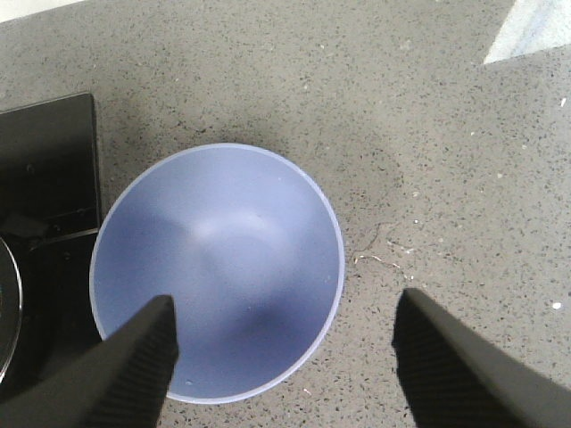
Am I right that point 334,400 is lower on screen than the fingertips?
Yes.

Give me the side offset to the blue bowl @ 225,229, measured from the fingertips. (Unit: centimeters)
Maybe 4.5 centimeters left.

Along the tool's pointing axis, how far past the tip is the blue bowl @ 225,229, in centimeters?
The blue bowl @ 225,229: 20.2 centimeters.

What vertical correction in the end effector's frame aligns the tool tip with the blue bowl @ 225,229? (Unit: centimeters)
You'd move 6.1 centimeters down.

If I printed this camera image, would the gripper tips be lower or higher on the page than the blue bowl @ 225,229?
The gripper tips are lower in the camera image.

